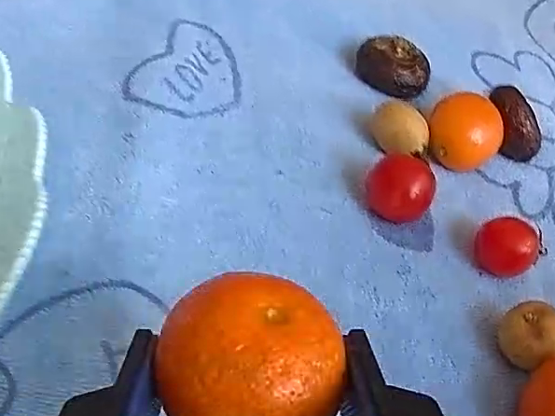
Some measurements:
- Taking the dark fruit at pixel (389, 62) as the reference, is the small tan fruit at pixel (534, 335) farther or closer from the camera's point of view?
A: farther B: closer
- B: closer
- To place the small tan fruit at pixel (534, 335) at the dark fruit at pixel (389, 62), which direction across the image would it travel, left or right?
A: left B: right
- A: left
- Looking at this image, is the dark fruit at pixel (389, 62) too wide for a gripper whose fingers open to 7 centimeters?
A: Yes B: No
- B: No
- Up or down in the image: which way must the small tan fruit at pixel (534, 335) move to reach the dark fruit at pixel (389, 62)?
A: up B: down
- A: up
